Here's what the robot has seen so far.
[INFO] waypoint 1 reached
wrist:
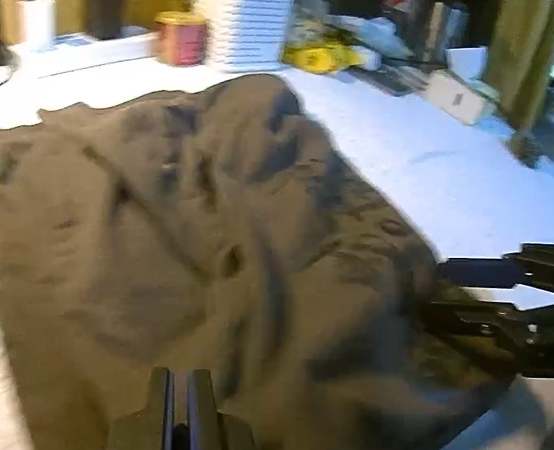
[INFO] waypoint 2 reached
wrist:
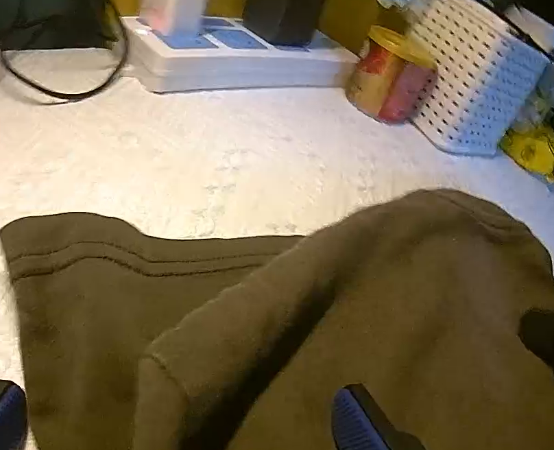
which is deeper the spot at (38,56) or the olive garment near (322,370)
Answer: the spot at (38,56)
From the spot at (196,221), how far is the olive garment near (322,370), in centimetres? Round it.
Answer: 8 centimeters
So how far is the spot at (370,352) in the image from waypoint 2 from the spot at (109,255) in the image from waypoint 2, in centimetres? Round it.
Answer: 9 centimeters
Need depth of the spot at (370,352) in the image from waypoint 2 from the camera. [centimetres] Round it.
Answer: 13 centimeters
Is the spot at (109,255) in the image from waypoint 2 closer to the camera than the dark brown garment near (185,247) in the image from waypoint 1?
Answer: yes
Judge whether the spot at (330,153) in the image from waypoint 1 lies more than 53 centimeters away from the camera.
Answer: no
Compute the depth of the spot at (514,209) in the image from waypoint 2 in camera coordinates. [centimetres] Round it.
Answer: 30 centimeters
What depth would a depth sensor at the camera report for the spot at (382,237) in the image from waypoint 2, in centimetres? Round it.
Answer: 16 centimeters
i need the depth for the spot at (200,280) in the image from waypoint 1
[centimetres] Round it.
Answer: 21 centimeters
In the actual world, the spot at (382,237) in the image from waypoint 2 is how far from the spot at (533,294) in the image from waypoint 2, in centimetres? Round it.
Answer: 11 centimeters
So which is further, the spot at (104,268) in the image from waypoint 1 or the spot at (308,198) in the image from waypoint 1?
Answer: the spot at (308,198) in the image from waypoint 1
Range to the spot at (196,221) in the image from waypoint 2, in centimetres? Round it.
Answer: 17 centimeters
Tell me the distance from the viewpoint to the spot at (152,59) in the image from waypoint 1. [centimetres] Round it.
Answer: 47 centimeters
